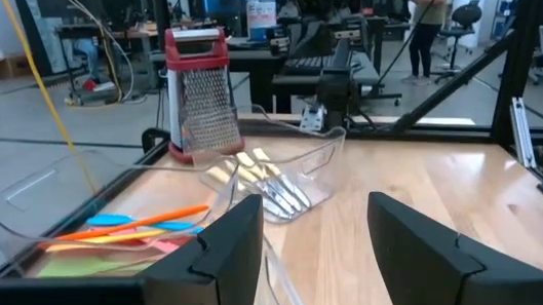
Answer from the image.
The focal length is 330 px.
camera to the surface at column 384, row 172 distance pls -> 0.599 m
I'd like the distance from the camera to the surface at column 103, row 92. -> 3.902 m
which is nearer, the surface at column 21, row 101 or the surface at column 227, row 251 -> the surface at column 227, row 251
